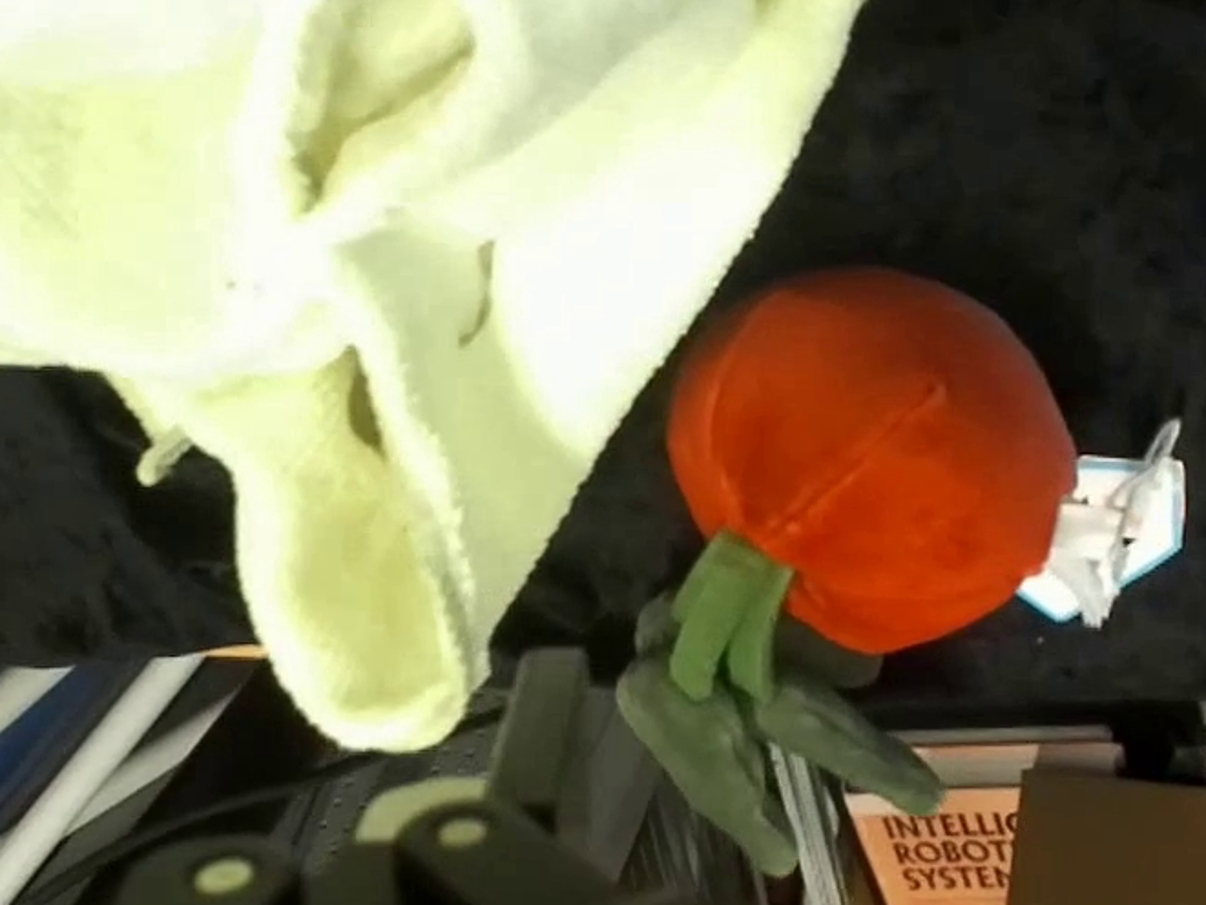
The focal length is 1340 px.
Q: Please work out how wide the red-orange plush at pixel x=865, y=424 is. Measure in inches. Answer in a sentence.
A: The red-orange plush at pixel x=865, y=424 measures 2.9 in across.
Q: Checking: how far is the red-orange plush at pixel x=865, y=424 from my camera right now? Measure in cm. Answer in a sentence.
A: In this image, the depth of the red-orange plush at pixel x=865, y=424 is roughly 25.0 cm.
